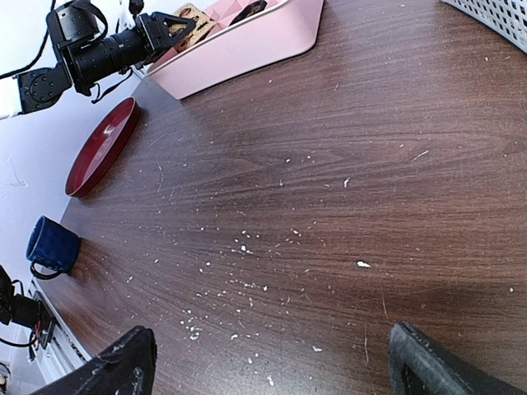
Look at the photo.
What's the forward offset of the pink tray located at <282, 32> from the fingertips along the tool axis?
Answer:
30.8 cm.
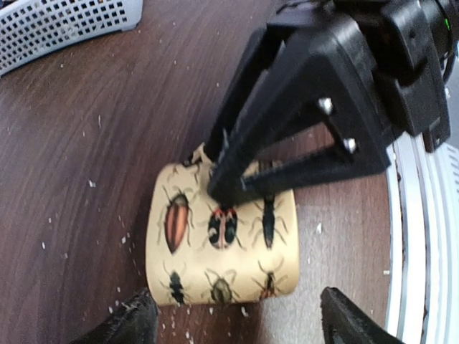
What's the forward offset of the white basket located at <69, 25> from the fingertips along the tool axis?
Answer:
20.6 cm.
